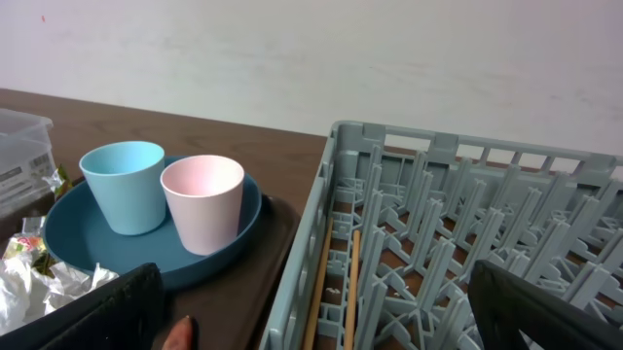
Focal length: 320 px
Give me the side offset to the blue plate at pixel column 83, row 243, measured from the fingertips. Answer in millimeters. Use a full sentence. Compared with the fingertips, the blue plate at pixel column 83, row 243 sits off to the side by 219 mm to the left.
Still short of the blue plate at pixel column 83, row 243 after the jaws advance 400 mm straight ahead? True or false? false
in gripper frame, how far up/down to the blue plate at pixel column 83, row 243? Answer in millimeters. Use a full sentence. The up/down move of the end effector in its own frame that lines it up with the blue plate at pixel column 83, row 243 is 116 mm down.
